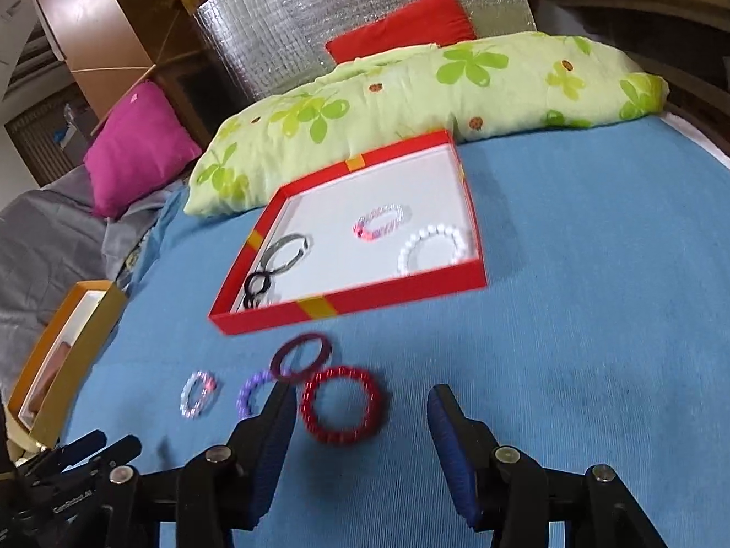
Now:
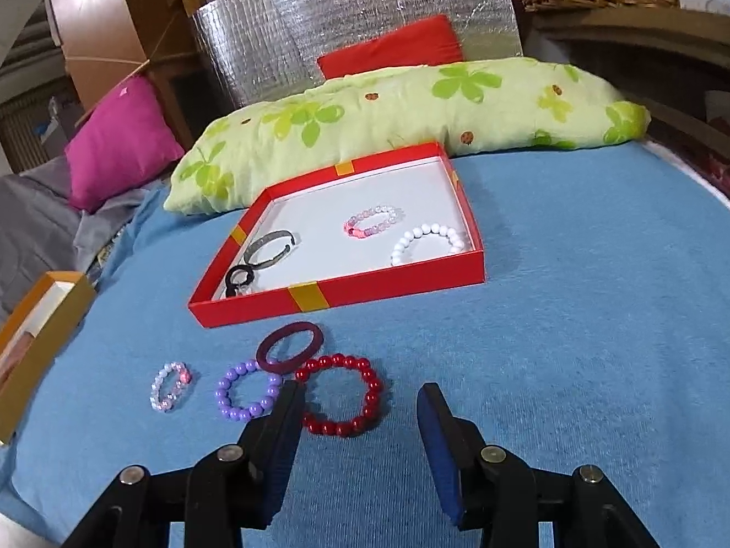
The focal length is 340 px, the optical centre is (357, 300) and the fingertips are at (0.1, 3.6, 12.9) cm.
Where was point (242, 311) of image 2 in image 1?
[259, 319]
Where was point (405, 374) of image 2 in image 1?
[407, 384]
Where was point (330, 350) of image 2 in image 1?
[338, 360]
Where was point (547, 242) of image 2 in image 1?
[554, 239]
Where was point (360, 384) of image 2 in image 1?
[363, 395]
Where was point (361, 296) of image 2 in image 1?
[368, 304]
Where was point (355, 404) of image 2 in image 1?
[358, 413]
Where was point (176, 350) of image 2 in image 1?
[202, 358]
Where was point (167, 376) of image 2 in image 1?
[194, 385]
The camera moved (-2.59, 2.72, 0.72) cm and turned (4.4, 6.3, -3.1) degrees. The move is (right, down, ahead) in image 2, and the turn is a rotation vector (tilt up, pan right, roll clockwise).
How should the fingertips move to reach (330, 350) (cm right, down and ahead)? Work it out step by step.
Match in image 1: (338, 360)
Lens distortion: small
With the camera's turn undone = (338, 360) rotated by (-4.4, -6.3, 3.1) degrees = (295, 386)
Disparity in y = 386 − 350 = 36 px
Pixels from centre = 386 − 300 = 86 px
Depth = (focal length × move down − pixels from centre × move ahead) ÷ disparity = (340 × 2.72 − 86 × 0.72) ÷ 36 = (924.8 − 61.92) ÷ 36 = 862.88 ÷ 36 = 24.0 cm
Right of the camera = (x − centre x) × depth ÷ focal length = (330 − 357) × 24.0 ÷ 340 = -1.9 cm
Down from the camera = (y − centre y) × depth ÷ focal length = (350 − 300) × 24.0 ÷ 340 = 3.5 cm
Offset = (right, down, depth) − fingertips = (-1.9, 3.5, 24.0) − (0.1, 3.6, 12.9) = (-2.0, -0.1, 11.1) cm
If I closed now, would that point be between the fingertips? no
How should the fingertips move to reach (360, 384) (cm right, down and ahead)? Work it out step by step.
Match in image 1: (363, 395)
Lens distortion: small
With the camera's turn undone = (363, 395) rotated by (-4.4, -6.3, 3.1) degrees = (319, 424)
Disparity in x = 319 − 360 = -41 px
Pixels from centre = 319 − 357 = -38 px
Depth = (focal length × move right − pixels from centre × move ahead) ÷ disparity = (340 × (-2.59) − (-38) × 0.72) ÷ (-41) = (-880.6 − (-27.36)) ÷ (-41) = -853.24 ÷ (-41) = 20.8 cm
Right of the camera = (x − centre x) × depth ÷ focal length = (360 − 357) × 20.8 ÷ 340 = 0.2 cm
Down from the camera = (y − centre y) × depth ÷ focal length = (384 − 300) × 20.8 ÷ 340 = 5.1 cm
Offset = (right, down, depth) − fingertips = (0.2, 5.1, 20.8) − (0.1, 3.6, 12.9) = (0.1, 1.5, 7.9) cm
If I closed now, would that point be between the fingertips? no
